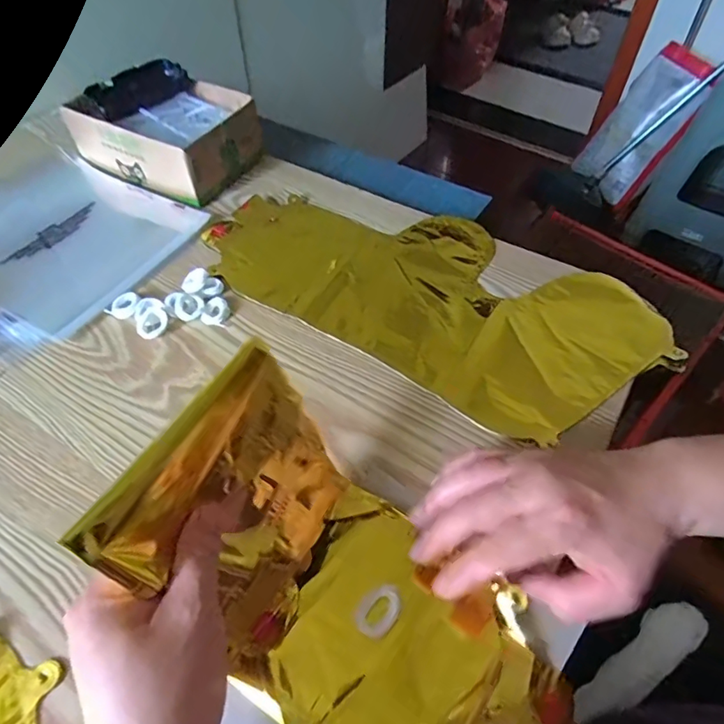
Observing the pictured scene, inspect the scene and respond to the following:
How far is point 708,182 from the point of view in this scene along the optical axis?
5.614 ft

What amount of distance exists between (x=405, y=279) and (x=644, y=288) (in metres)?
0.67

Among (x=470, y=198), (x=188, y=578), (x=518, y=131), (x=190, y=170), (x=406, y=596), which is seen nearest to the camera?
(x=188, y=578)

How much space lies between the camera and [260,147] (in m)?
0.62

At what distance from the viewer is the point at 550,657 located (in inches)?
11.35

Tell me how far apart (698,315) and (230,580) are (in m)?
0.93

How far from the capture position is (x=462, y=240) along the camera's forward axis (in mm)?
531

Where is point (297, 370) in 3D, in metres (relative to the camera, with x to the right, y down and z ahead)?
(-0.054, 0.007, 0.427)

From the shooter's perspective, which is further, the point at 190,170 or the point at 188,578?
the point at 190,170

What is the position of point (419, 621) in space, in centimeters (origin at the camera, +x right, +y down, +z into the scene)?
(3.4, 15.2, 30.0)

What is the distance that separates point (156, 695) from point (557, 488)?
0.675ft

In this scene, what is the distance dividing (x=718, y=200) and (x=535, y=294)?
5.739 ft

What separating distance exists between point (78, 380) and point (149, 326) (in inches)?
2.86

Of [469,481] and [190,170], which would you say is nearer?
[469,481]

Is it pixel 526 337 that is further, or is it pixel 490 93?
pixel 490 93

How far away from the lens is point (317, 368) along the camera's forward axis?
1.407 ft

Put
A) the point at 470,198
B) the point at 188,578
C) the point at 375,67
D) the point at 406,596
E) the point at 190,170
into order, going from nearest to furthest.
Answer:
1. the point at 188,578
2. the point at 406,596
3. the point at 190,170
4. the point at 470,198
5. the point at 375,67

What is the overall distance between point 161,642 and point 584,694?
0.37 metres

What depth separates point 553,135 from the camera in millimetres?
2448

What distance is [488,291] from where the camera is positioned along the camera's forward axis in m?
0.49

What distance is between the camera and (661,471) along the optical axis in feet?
0.94

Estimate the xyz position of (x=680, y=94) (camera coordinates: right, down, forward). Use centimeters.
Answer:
(109.4, -91.9, 175.2)

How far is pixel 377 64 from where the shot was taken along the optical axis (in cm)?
200.3
